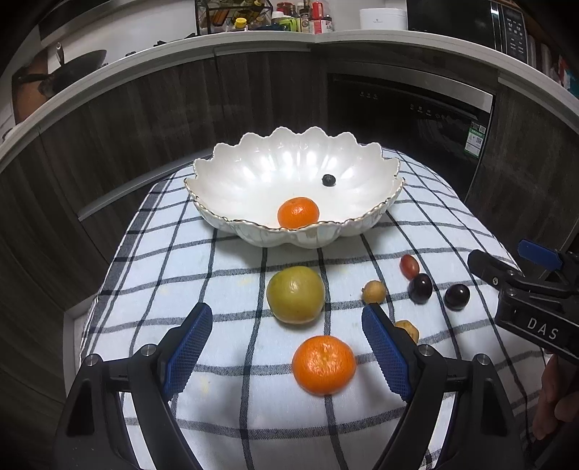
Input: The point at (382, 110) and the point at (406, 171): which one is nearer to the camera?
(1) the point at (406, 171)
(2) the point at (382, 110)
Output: (1) the point at (406, 171)
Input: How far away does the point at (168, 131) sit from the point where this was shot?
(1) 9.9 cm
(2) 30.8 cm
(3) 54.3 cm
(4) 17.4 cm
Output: (3) 54.3 cm
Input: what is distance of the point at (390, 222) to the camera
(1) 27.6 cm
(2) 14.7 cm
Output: (1) 27.6 cm
